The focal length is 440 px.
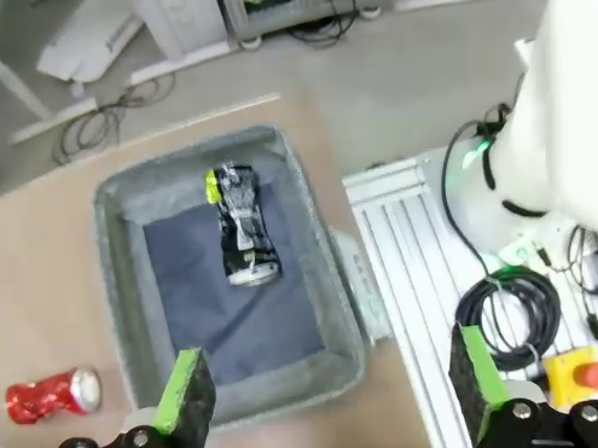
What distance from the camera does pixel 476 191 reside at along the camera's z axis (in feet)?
1.727

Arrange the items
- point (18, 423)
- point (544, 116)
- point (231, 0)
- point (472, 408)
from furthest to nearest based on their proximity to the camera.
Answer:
point (231, 0)
point (18, 423)
point (544, 116)
point (472, 408)

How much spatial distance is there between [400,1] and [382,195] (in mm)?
1470

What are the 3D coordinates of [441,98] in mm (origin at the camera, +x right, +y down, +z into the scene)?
(540, -482, 1566)

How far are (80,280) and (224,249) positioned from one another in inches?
8.15

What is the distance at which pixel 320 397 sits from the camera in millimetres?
358

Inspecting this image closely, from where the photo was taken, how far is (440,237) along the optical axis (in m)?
0.621

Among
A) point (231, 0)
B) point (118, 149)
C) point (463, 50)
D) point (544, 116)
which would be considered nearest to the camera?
point (544, 116)

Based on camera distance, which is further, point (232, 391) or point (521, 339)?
point (521, 339)

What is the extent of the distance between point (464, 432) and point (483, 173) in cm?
35.4

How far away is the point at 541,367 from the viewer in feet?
1.754

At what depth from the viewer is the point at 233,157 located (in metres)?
0.483

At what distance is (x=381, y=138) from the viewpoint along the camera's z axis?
5.022 ft

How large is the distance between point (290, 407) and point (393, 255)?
0.322m

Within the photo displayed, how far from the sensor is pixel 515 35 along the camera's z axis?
1.653 meters

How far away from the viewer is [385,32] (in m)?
1.691

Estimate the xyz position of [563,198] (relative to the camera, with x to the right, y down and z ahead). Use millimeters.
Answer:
(208, -21, 301)

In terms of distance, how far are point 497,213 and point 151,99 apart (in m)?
1.524

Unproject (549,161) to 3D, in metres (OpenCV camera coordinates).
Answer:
(0.206, -0.053, 0.320)

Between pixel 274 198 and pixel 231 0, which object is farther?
pixel 231 0

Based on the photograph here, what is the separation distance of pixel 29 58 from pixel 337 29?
1537mm

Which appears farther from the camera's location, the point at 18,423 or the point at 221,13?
the point at 221,13

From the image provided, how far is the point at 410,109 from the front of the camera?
1.560 meters
